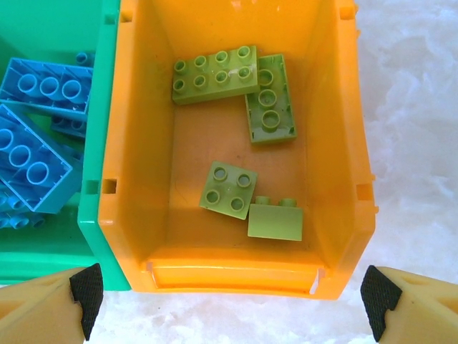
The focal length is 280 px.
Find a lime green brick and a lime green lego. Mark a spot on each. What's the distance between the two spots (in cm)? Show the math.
Lime green brick: pixel (269, 109), depth ≈ 19.9 cm
Lime green lego: pixel (223, 74), depth ≈ 19.5 cm
Offset across the image ≈ 4.0 cm
Depth offset = 19.9 - 19.5 = 0.4 cm
Straight-line distance = sqrt(offset across the image^2 + depth offset^2) = sqrt(4.0^2 + 0.4^2) = 4.0 cm
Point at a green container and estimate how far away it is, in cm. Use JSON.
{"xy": [46, 30], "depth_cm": 18.6}
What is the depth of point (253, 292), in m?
0.160
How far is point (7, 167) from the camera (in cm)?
16.1
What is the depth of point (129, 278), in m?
0.154
